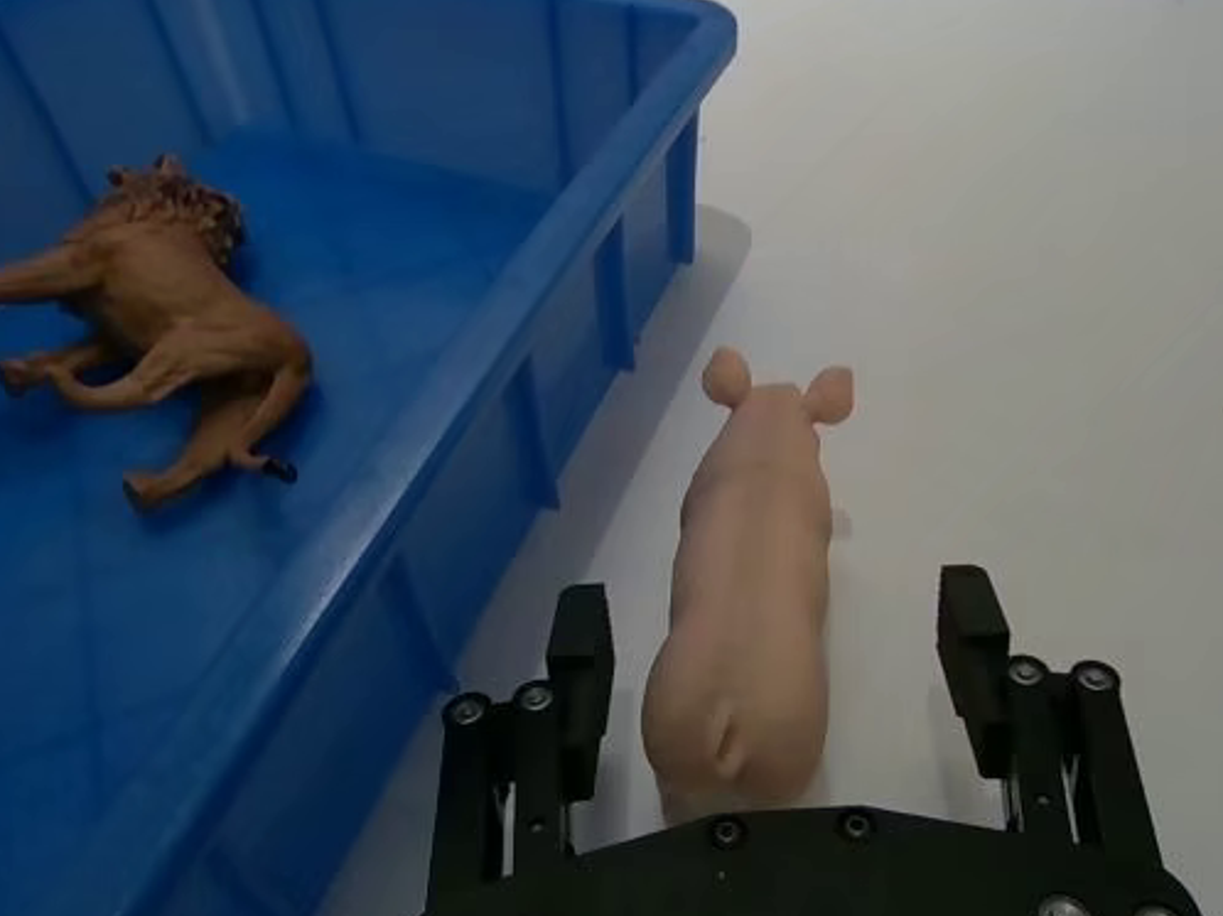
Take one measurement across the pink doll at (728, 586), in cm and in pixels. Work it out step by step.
Actual size: about 2.7 cm
Endpoints: (671, 582), (828, 594)
Size in the image = sqrt((828 - 671)^2 + (594 - 582)^2) = 157 px
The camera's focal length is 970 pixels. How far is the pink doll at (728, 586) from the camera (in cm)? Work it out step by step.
Distance = focal length * actual size / size in the image = 970 * 2.7 / 157 = 16.7 cm
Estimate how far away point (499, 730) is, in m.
0.145
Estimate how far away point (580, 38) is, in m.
0.267
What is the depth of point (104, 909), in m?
0.103
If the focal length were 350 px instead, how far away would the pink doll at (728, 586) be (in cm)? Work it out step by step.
Distance = focal length * actual size / size in the image = 350 * 2.7 / 157 = 6.0 cm
